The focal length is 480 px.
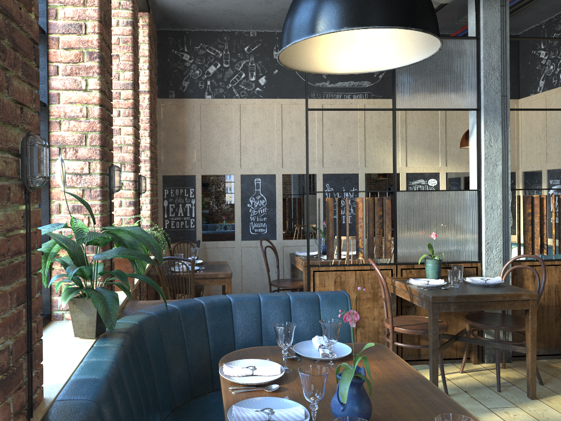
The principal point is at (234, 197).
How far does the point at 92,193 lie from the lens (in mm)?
2300

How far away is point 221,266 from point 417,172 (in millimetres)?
2723

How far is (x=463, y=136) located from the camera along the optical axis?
478cm

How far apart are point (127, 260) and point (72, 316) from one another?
105 cm

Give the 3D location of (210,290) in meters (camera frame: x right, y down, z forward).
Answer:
(-0.27, 1.06, 5.58)

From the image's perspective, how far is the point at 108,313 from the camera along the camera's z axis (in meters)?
1.85

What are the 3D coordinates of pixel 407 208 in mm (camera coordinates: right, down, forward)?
(1422, 86, 3963)

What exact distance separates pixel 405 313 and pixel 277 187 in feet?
7.17

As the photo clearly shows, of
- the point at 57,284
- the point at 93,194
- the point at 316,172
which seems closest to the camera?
the point at 57,284

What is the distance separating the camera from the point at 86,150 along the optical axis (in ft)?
7.54

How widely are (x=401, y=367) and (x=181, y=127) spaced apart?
4031 millimetres

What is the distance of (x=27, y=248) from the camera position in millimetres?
1256

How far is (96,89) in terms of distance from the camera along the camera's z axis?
2.30 metres

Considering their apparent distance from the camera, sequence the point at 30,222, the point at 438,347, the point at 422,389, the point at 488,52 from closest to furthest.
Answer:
the point at 30,222, the point at 422,389, the point at 438,347, the point at 488,52

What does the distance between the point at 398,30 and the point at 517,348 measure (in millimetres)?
2639

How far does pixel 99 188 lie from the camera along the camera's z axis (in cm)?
231

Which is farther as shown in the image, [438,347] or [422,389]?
[438,347]

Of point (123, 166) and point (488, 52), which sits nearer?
point (123, 166)

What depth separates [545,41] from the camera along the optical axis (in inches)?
214

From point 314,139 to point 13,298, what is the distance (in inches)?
189

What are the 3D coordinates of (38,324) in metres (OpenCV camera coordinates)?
(-0.55, 0.36, 1.36)

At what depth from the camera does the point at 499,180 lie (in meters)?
3.95

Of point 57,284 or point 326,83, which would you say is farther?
point 326,83
